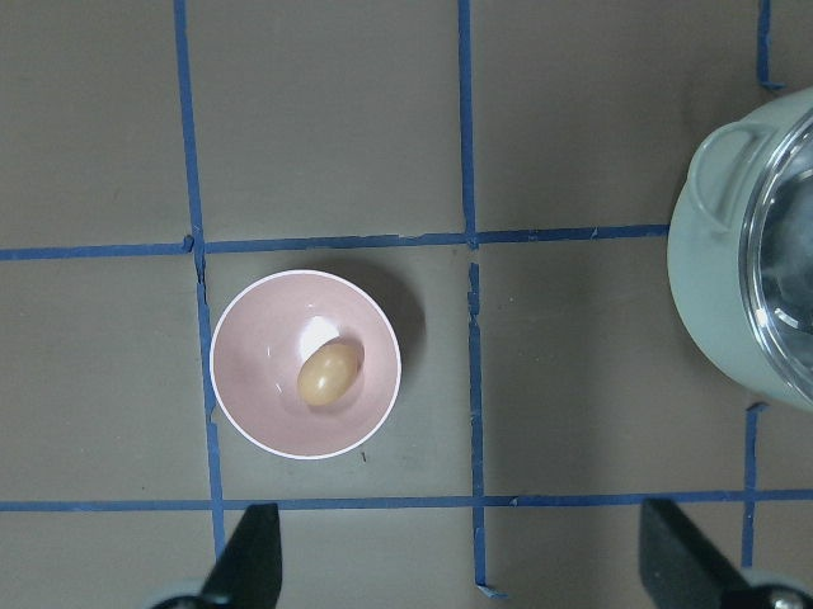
Reading the picture like a line of English text, which of the lid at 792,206 or the egg at 328,373 would you reach first? the egg
Counting items across the picture from one side, which side, left or right, should you count from for the lid to be counted before the egg at 328,373? right
